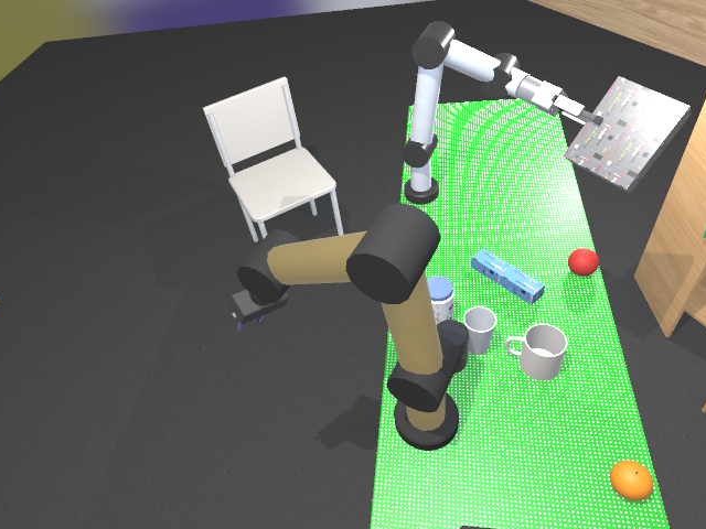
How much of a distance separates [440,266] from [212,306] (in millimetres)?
1579

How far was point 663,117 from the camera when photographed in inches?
44.14

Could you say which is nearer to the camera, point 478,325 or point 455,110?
point 478,325

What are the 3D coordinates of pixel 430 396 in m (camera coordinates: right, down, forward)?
(0.133, 0.226, 0.882)

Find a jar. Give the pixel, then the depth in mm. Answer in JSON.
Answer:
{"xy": [441, 298], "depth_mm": 1162}

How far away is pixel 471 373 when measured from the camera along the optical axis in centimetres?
115.4

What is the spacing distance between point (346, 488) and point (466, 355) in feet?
3.442

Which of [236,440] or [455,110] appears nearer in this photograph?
[455,110]

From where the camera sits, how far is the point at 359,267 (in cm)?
71.6

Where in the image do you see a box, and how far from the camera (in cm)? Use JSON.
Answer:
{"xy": [507, 276], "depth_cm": 128.2}

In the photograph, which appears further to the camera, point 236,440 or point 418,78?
point 236,440

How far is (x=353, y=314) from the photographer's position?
2469 mm

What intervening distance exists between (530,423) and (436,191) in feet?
2.422

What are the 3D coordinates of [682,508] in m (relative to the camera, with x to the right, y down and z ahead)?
(1.090, 0.810, 1.749)

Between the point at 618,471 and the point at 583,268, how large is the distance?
0.495 metres

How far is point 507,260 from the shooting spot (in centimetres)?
136.6

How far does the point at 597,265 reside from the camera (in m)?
1.264

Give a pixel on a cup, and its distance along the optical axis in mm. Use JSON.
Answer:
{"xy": [479, 322], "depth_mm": 1175}

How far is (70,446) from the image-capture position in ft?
7.104

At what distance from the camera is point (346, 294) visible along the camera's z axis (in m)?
2.560

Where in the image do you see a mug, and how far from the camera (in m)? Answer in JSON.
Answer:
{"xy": [542, 344], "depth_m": 1.158}
